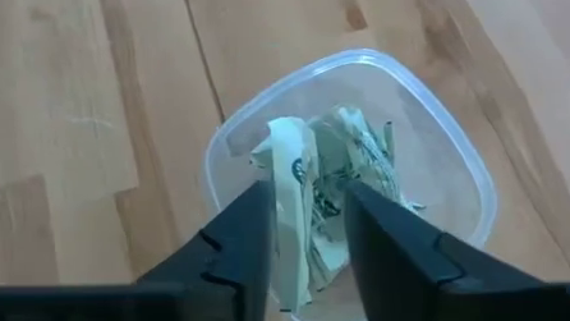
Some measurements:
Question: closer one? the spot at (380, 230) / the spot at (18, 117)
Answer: The spot at (380, 230) is closest.

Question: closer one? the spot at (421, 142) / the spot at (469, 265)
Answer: The spot at (469, 265) is closest.

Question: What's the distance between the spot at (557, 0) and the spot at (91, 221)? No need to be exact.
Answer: Approximately 261 millimeters.

